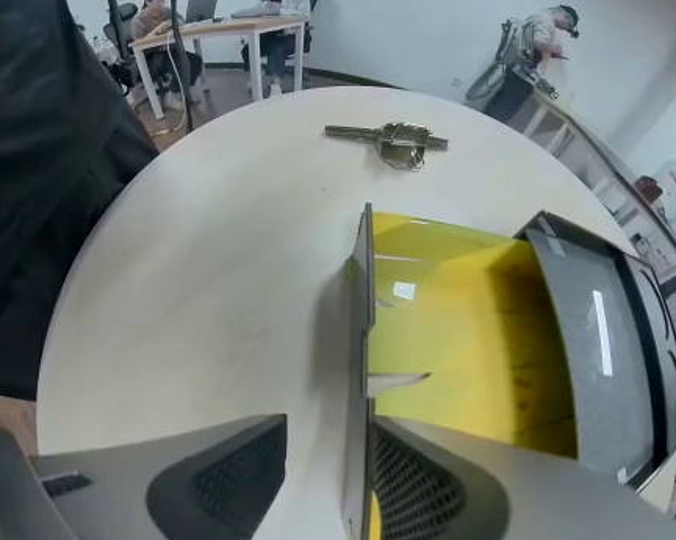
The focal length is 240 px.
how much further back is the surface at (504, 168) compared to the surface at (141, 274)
0.157 meters.
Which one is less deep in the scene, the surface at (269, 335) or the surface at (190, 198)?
The surface at (269, 335).
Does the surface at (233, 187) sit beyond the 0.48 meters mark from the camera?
No.
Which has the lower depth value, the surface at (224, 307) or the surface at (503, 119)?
The surface at (224, 307).
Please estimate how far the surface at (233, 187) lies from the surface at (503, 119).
2.595 meters.
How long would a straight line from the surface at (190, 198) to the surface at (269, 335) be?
0.163 meters.
